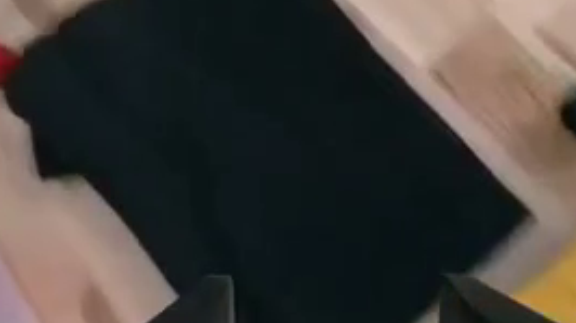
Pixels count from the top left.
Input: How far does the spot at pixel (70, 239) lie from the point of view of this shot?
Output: 36.3 cm
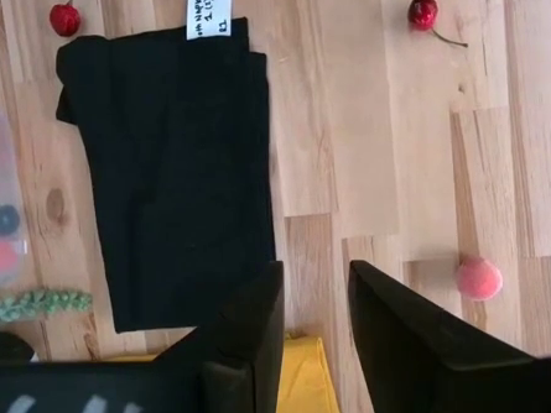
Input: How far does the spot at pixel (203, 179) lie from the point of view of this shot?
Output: 32.0 cm
